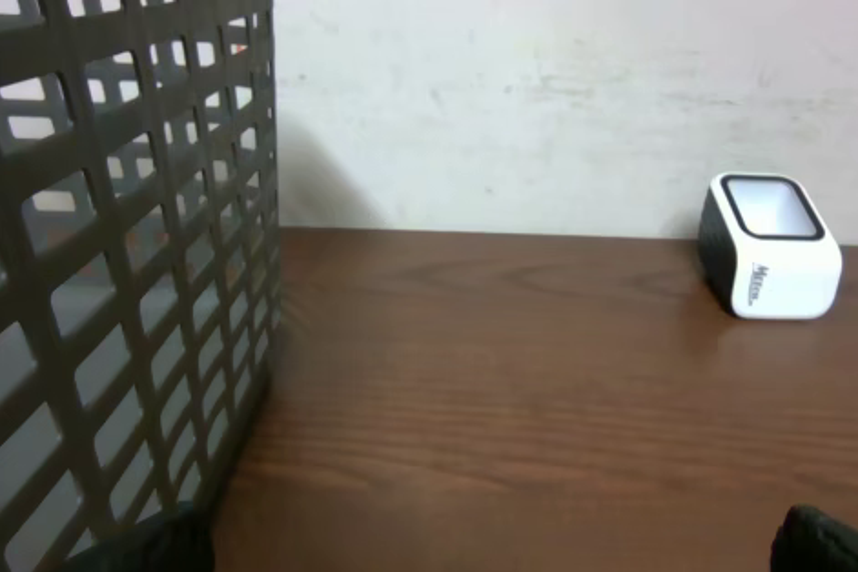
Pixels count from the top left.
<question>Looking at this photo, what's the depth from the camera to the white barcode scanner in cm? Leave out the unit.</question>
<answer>46.7</answer>
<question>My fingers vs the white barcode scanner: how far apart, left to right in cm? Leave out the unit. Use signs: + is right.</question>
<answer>22.2</answer>
